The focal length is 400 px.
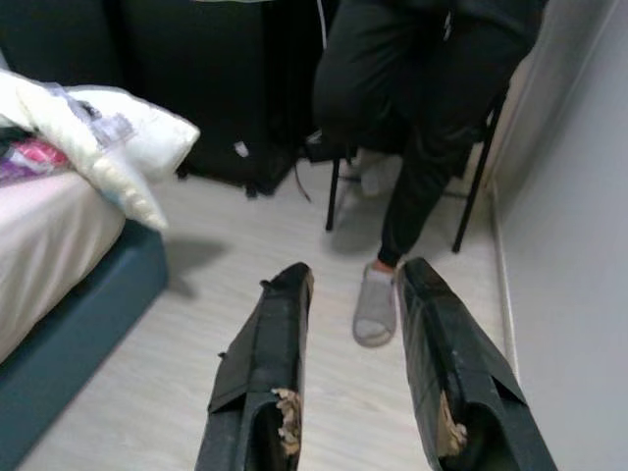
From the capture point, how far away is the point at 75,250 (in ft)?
2.355

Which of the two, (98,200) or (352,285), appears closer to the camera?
(98,200)

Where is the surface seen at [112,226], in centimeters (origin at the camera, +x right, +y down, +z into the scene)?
(-40.5, -0.6, 80.5)

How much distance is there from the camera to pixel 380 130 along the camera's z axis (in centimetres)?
82.3

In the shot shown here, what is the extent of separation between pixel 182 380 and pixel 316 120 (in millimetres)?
620

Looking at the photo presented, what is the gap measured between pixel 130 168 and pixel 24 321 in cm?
30.7

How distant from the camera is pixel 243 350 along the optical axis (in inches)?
2.78

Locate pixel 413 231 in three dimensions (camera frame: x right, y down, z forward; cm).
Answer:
(23.5, 0.5, 94.8)

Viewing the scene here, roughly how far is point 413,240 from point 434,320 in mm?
919

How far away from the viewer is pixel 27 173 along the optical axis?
68.9cm

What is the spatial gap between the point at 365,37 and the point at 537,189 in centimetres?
55.9

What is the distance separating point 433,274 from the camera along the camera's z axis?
0.094m

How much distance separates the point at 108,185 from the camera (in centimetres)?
73.0

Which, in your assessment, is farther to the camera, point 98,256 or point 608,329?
point 98,256

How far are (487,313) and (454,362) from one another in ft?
3.489

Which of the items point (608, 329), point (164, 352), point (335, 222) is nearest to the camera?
point (608, 329)

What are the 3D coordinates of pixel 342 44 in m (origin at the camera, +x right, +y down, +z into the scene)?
(0.051, -0.325, 0.708)

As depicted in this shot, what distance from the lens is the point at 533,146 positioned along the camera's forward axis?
3.387 ft

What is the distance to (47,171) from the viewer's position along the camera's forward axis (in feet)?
2.321

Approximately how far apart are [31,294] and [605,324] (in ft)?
2.841

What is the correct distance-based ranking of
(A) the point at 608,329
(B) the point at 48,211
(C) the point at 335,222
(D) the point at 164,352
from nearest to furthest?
(A) the point at 608,329
(B) the point at 48,211
(D) the point at 164,352
(C) the point at 335,222

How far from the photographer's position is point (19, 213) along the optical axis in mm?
634
